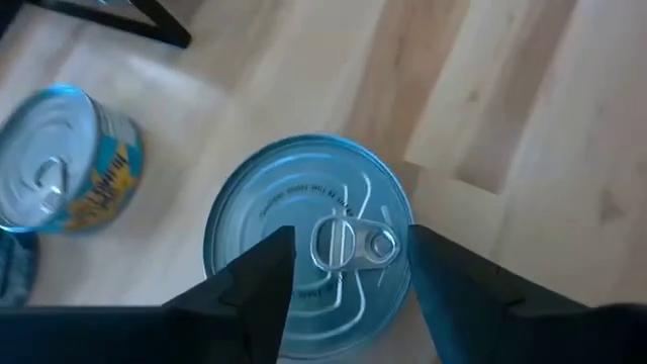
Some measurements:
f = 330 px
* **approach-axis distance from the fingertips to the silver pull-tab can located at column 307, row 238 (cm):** 1.3
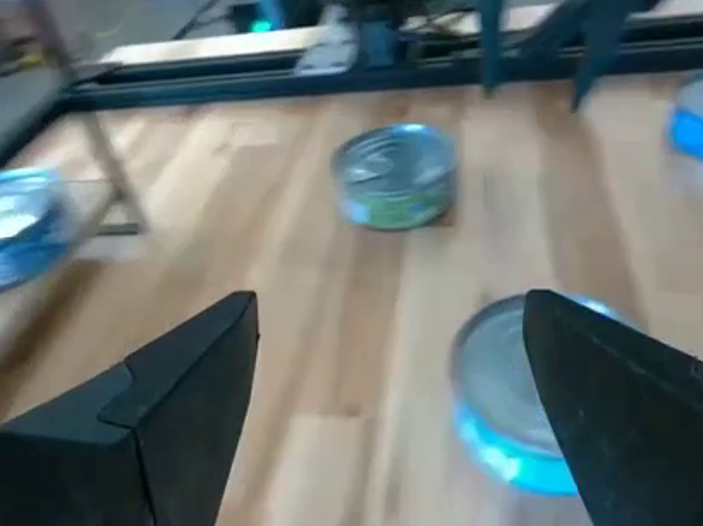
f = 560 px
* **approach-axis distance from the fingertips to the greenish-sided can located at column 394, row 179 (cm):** 26.3
